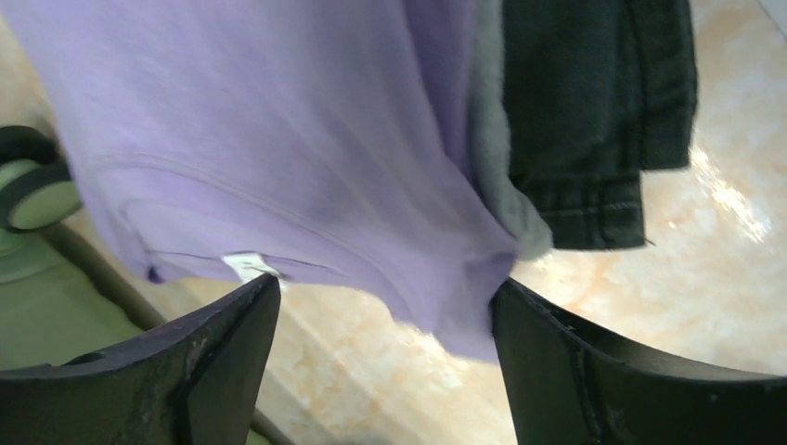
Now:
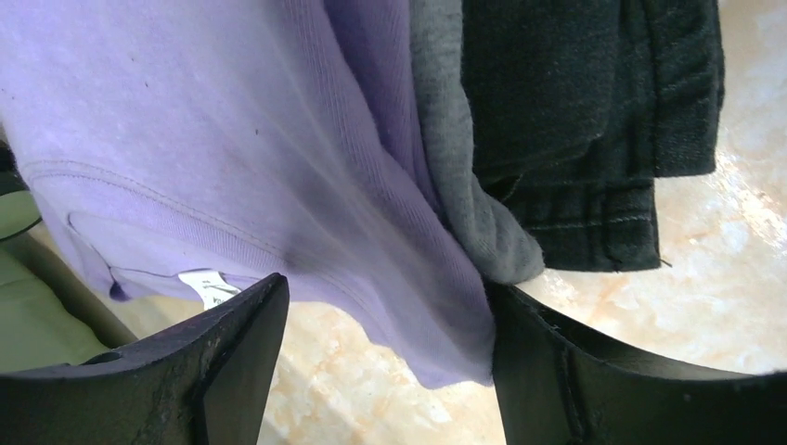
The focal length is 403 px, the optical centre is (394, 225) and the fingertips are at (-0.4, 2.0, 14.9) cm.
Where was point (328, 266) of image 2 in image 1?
[368, 247]
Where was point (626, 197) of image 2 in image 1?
[619, 188]
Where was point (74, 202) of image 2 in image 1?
[138, 191]
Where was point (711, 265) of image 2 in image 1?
[687, 245]
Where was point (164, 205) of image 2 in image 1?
[227, 192]
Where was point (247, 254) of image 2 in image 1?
[296, 236]
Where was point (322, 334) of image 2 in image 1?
[346, 311]
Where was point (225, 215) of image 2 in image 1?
[282, 201]
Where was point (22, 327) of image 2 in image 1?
[65, 308]
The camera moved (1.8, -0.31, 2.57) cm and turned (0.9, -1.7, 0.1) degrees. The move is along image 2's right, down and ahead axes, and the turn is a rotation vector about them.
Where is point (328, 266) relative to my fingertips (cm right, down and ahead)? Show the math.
Same point in image 1: (368, 247)
Lens distortion: small
Without the rotation = (368, 247) rotated by (-0.9, 1.7, -0.1) degrees = (380, 253)
Shift in x = 380 - 328 = 52 px
Pixels from centre = 380 - 394 = -14 px
Depth = (focal length * move right - pixels from centre * move ahead) / shift = (403 * 1.8 - (-14) * 2.57) / 52 = (725.4 - (-35.98)) / 52 = 761.38 / 52 = 14.6 cm
Right of the camera = (x - centre x) * depth / focal length = (328 - 394) * 14.6 / 403 = -2.4 cm
Down from the camera = (y - centre y) * depth / focal length = (266 - 225) * 14.6 / 403 = 1.5 cm
Offset = (right, down, depth) - fingertips = (-2.4, 1.5, 14.6) - (-0.4, 2.0, 14.9) = (-2.0, -0.5, -0.3) cm
Would the fingertips close on that exact spot? yes
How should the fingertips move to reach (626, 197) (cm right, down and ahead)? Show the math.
Same point in image 1: (619, 188)
Lens distortion: small
Without the rotation = (619, 188) rotated by (-0.9, 1.7, -0.1) degrees = (635, 193)
Shift in x = 635 - 626 = 9 px, too small to triangulate
Depth by eye ≈ 13.4 cm
Right of the camera = (x - centre x) * depth / focal length = (626 - 394) * 13.4 / 403 = 7.7 cm
Down from the camera = (y - centre y) * depth / focal length = (197 - 225) * 13.4 / 403 = -0.9 cm
Offset = (right, down, depth) - fingertips = (7.7, -0.9, 13.4) - (-0.4, 2.0, 14.9) = (8.1, -2.9, -1.5) cm
Would the fingertips close on that exact spot? no
